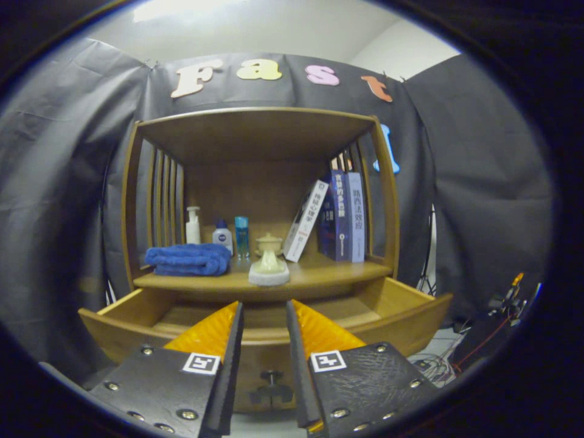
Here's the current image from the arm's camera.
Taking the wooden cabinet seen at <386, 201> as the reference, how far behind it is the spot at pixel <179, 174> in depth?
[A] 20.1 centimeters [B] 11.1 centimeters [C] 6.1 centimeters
[A] 20.1 centimeters
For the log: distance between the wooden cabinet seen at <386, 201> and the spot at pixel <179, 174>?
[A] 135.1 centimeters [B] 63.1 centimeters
[B] 63.1 centimeters
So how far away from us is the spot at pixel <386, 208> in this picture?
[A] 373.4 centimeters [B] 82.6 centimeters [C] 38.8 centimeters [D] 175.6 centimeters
[C] 38.8 centimeters
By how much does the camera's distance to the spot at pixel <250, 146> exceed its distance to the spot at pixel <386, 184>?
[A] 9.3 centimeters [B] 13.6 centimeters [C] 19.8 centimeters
[B] 13.6 centimeters
